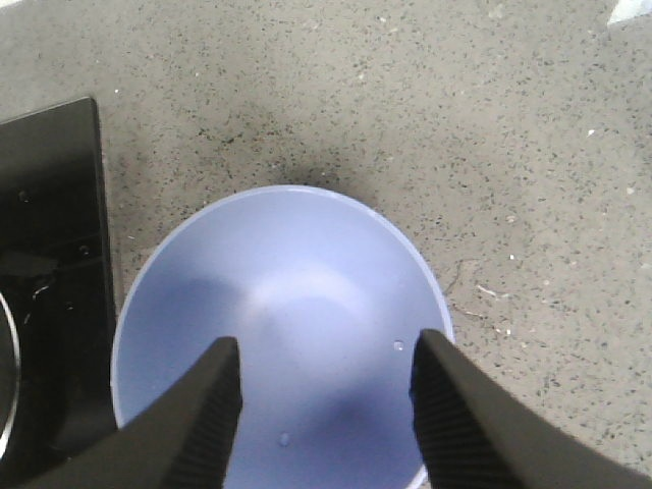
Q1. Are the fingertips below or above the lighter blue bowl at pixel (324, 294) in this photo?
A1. Below.

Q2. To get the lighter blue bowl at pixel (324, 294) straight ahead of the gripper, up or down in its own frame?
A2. Down.

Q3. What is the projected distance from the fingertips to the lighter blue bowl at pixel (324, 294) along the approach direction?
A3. 6.1 in forward.

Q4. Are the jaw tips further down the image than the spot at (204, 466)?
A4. No.

